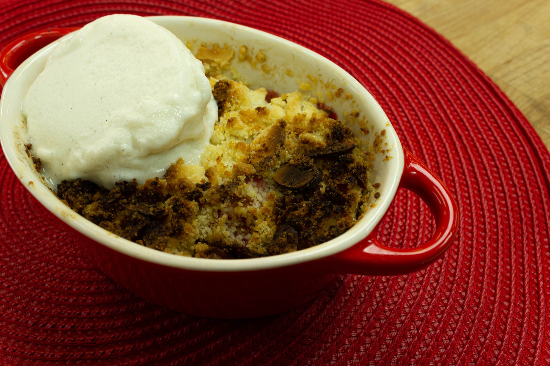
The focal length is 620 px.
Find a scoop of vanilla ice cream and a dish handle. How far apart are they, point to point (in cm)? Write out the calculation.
Scoop of vanilla ice cream: pixel (118, 103), depth ~ 22.4 cm
Dish handle: pixel (408, 256), depth ~ 19.4 cm
Gap in the image plane ~ 11.1 cm
Depth gap = 22.4 - 19.4 = 3.0 cm
Total distance = sqrt(gap in the image plane**2 + depth gap**2) = sqrt(11.1**2 + 3.0**2) = 11.5 cm
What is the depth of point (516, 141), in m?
0.29
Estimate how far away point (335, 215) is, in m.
0.22
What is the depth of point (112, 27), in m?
0.23
